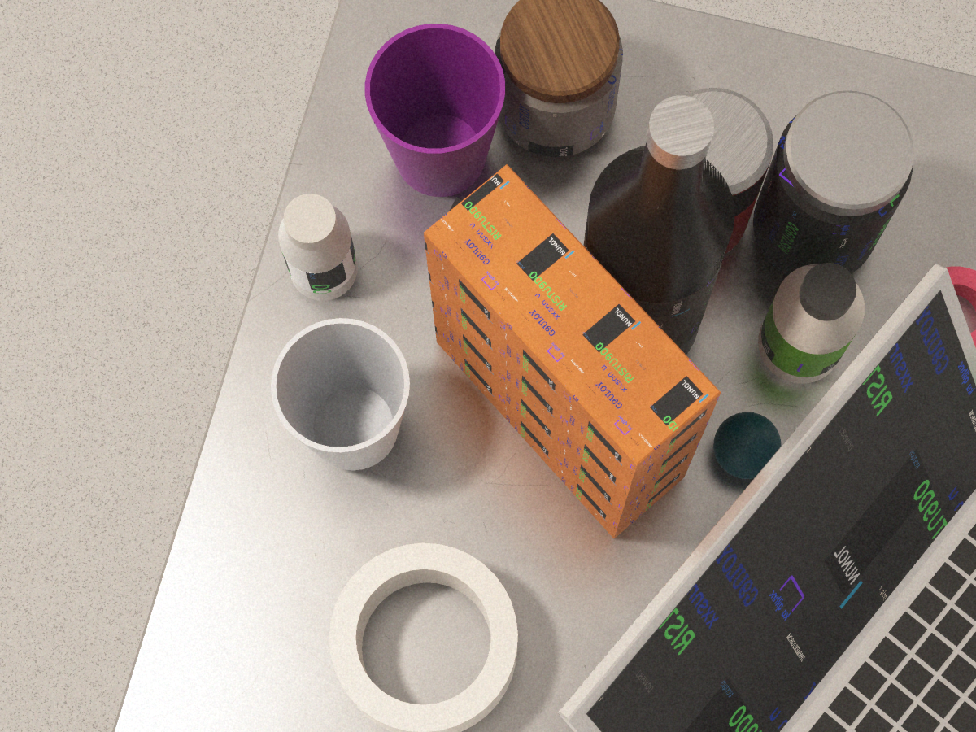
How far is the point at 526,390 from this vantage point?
1031 millimetres

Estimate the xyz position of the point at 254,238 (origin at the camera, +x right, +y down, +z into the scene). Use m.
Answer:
(-0.247, -0.135, 2.011)

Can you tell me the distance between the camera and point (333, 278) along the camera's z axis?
113.2 cm

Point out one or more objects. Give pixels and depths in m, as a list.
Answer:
- jar [834,182]: 1.047 m
- bottle [317,248]: 1.093 m

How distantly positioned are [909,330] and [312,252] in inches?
13.49

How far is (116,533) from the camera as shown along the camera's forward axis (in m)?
1.93

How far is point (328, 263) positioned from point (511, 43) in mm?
168

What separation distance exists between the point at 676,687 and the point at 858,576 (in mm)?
145

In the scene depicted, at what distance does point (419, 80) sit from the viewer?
115.4 centimetres

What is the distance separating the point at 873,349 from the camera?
3.203ft

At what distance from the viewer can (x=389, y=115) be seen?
1.15m

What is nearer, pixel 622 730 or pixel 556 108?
pixel 622 730

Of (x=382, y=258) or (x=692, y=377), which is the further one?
(x=382, y=258)

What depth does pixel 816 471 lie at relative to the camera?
0.98 meters

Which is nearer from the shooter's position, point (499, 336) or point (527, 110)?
point (499, 336)

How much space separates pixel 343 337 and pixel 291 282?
0.346 ft

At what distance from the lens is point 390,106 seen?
1.15 m

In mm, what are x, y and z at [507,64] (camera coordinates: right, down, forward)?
(12, -176, 1106)
